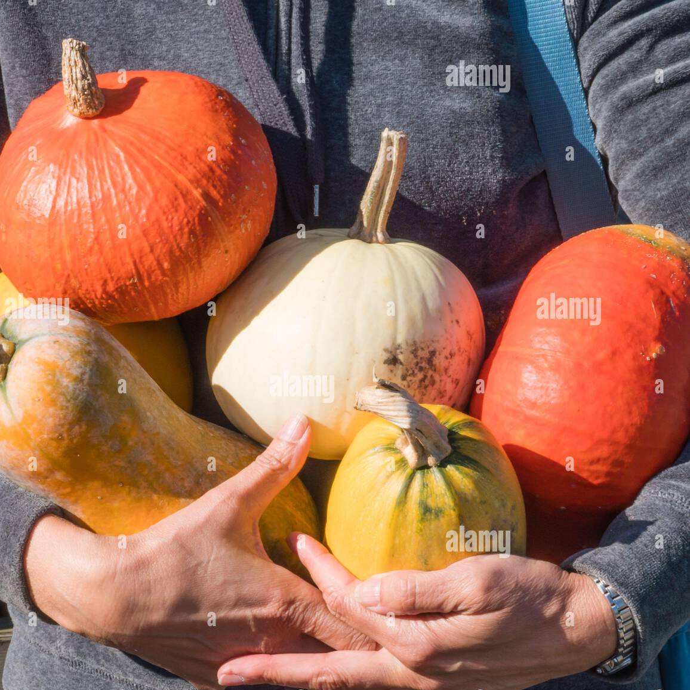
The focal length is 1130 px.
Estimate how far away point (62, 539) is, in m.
0.539
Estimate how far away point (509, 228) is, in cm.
61.9
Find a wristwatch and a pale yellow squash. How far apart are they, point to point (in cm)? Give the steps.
Wristwatch: at (622, 631), depth ≈ 53.4 cm
Pale yellow squash: at (422, 490), depth ≈ 52.7 cm
Gap in the image plane ≈ 11.6 cm
Depth gap = 53.4 - 52.7 = 0.7 cm
Straight-line distance = √(gap in the image plane² + depth gap²) = √(11.6² + 0.7²) = 11.6 cm
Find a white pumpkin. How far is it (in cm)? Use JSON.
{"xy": [343, 323], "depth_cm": 55.5}
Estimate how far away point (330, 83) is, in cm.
60.4
